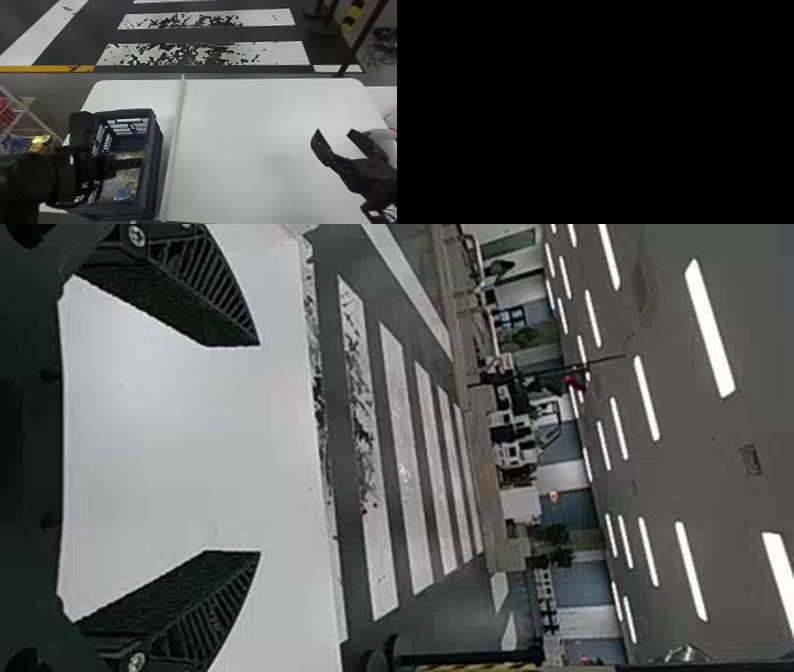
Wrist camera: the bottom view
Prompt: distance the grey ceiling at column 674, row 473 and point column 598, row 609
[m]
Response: ~9.82 m

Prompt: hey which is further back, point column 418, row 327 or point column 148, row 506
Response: Point column 418, row 327

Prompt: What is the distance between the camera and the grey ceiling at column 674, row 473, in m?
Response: ~5.26 m

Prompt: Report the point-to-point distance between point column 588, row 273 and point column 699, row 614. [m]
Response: ~6.35 m

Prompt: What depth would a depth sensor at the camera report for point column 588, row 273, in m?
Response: ~8.09 m

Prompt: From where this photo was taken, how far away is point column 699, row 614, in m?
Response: ~5.24 m

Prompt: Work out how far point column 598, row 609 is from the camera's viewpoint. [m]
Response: ~13.21 m

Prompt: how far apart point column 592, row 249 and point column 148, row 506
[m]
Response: ~8.93 m

